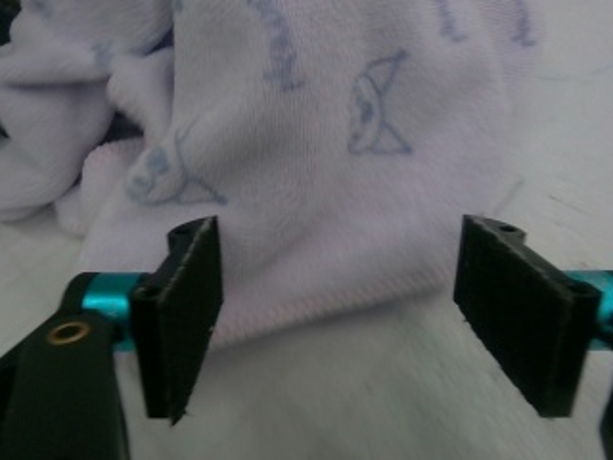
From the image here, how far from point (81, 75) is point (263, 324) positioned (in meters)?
0.103

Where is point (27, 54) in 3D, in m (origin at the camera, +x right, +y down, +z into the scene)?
(-0.088, -0.055, 0.129)

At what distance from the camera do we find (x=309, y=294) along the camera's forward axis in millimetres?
100

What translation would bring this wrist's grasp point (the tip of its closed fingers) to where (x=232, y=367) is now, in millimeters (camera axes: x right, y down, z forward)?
(-27, 33, 8)

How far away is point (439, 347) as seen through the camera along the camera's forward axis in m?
0.118

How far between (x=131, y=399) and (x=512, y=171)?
0.145 meters

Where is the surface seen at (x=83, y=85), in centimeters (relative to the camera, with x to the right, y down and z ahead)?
(-8.0, -5.2, 14.6)

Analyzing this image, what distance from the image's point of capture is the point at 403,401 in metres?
0.110

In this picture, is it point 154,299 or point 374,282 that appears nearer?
point 154,299

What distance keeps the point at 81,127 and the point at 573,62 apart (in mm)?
212

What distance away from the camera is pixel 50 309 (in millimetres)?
137

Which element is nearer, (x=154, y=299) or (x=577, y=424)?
(x=154, y=299)

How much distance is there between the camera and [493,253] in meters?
0.084

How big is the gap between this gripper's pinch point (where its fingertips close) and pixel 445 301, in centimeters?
3.4

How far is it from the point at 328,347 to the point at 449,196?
2.13 inches

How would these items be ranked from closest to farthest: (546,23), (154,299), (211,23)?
(154,299), (211,23), (546,23)

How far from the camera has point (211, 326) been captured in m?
0.087

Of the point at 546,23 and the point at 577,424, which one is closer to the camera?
the point at 577,424

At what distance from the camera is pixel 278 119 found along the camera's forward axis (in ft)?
0.345

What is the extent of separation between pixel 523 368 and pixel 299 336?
0.206 feet

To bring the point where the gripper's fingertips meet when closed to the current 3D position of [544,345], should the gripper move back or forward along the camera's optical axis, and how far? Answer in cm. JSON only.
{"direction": "back", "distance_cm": 4.3}

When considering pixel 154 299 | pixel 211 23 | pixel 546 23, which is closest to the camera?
pixel 154 299

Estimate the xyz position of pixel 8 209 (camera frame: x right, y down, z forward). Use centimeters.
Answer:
(-11.5, -0.8, 15.7)

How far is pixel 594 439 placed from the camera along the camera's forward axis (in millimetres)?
101

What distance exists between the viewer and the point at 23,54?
12.9 cm

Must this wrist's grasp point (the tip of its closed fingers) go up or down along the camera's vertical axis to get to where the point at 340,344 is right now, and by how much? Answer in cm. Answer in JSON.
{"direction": "down", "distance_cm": 2.7}

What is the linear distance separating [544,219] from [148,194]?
125 millimetres
